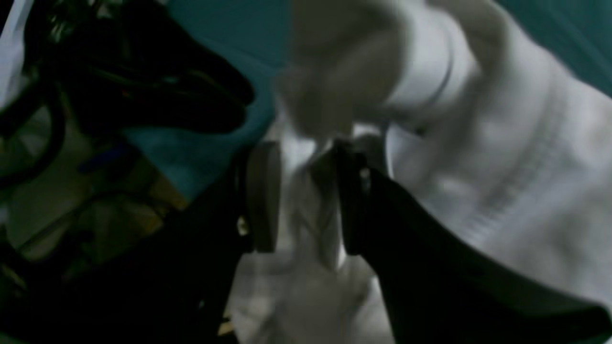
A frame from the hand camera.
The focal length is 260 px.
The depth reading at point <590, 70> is 15.8 cm.
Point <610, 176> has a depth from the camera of 13.3 cm.
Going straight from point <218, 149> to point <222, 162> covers 1.5 cm.
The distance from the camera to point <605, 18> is 16.3 cm.
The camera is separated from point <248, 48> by 27.6 cm.
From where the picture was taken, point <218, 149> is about 24.4 cm away.
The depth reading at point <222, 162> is 23.8 cm.
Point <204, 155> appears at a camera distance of 24.8 cm.
